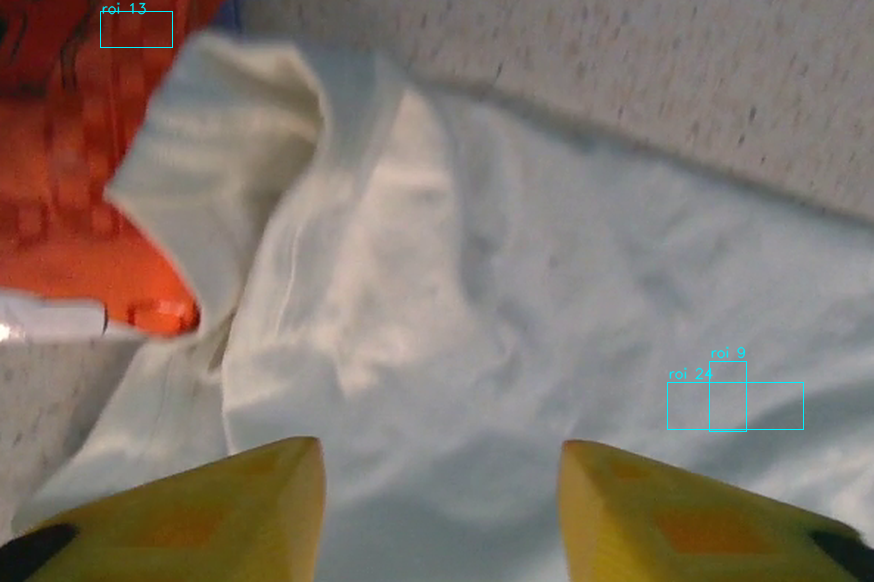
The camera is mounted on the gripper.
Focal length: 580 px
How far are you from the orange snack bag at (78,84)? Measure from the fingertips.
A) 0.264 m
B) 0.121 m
B
